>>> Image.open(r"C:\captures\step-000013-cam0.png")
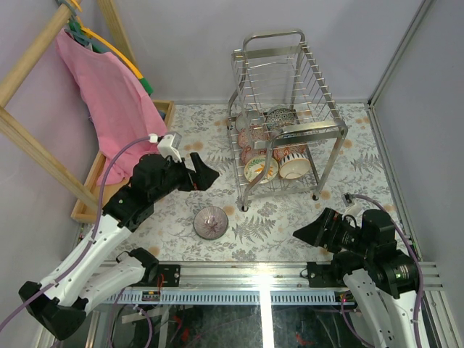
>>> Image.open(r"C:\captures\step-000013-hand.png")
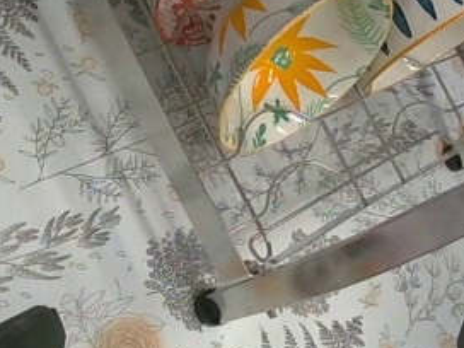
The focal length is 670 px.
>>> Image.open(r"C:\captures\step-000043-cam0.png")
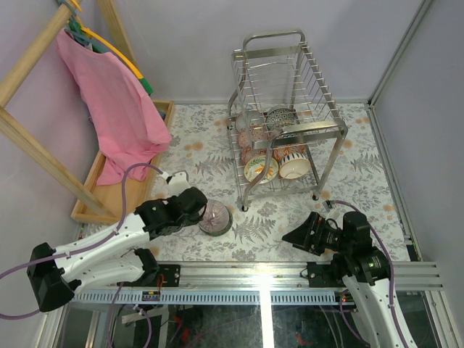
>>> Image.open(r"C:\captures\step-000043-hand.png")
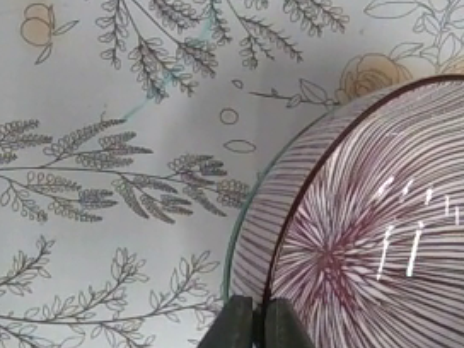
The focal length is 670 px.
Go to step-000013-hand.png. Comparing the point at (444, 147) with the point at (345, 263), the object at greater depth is the point at (444, 147).
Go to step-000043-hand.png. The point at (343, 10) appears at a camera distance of 24.1 centimeters.
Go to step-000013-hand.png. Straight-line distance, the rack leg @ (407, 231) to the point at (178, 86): 21.7 centimeters.
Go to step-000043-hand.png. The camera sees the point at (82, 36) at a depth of 22.9 centimeters.
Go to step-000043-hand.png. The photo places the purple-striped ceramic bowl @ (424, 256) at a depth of 19.9 centimeters.
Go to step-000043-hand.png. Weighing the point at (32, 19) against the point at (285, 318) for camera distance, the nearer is the point at (285, 318).
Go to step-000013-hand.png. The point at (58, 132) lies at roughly 40.0 centimeters from the camera.
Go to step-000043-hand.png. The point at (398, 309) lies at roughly 20.0 centimeters from the camera.
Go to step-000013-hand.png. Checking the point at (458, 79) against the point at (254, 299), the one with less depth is the point at (254, 299).
